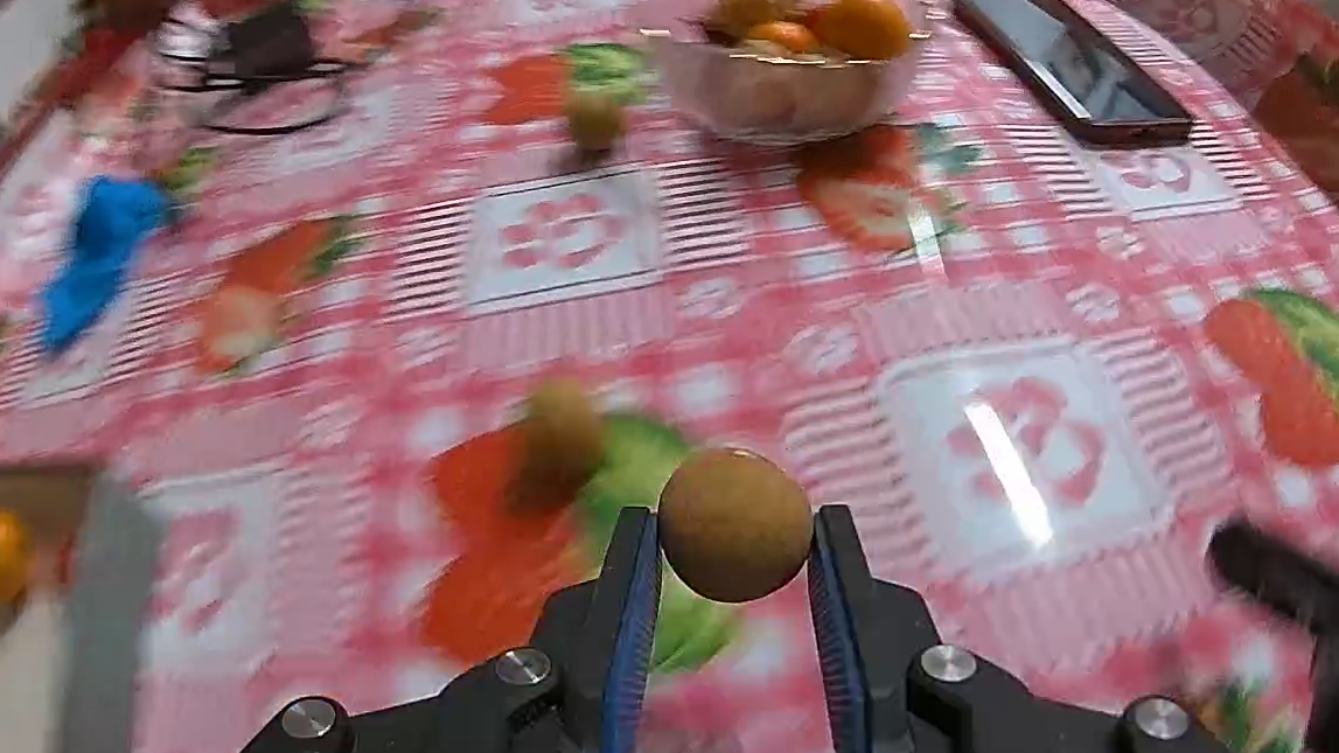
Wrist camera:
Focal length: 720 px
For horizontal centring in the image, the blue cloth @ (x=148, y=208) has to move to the right.
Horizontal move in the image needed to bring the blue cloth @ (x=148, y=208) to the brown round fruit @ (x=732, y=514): right.
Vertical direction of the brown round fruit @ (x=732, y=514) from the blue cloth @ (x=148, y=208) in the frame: down
